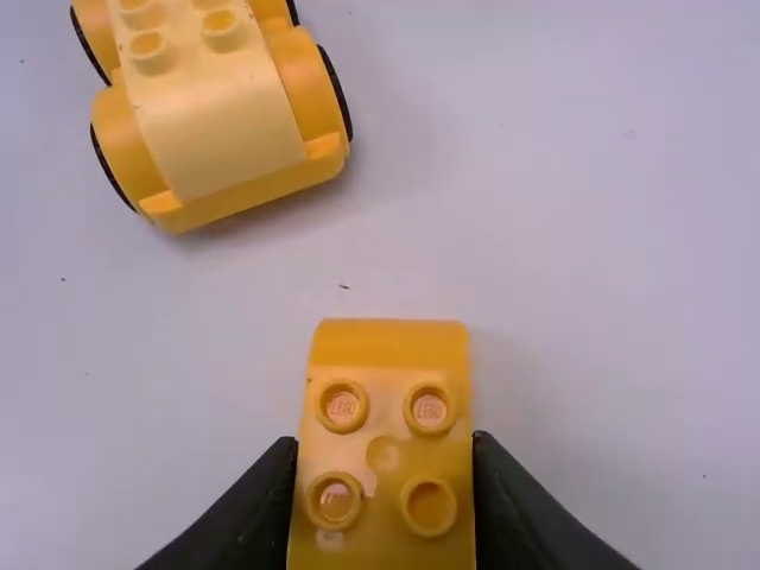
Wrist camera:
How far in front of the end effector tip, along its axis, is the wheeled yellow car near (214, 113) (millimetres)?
approx. 37 millimetres
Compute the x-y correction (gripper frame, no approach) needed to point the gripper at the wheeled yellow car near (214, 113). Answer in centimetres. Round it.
left: 4 centimetres and up: 6 centimetres
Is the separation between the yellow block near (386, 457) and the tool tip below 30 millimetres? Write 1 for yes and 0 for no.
1
